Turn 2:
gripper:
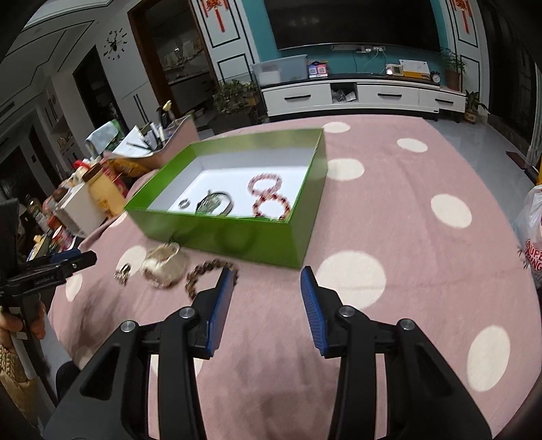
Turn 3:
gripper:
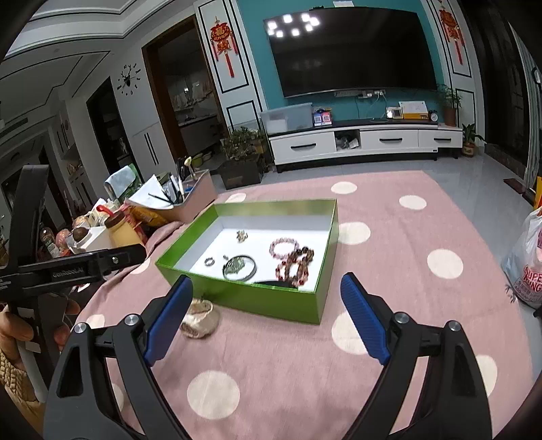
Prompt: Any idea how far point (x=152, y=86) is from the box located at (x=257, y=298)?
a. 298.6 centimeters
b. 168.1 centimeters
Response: a

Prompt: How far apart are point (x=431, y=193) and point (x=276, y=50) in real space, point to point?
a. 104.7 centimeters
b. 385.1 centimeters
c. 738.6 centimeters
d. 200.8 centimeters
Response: d

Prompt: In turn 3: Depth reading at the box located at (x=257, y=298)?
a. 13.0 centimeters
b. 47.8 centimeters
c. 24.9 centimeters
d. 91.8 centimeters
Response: c

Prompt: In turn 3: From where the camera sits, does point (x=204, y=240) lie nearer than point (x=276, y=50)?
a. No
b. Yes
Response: b

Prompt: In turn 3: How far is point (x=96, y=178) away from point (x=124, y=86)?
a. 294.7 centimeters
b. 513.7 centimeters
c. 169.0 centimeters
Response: c

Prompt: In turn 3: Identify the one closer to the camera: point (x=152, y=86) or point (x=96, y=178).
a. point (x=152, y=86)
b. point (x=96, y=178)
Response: a

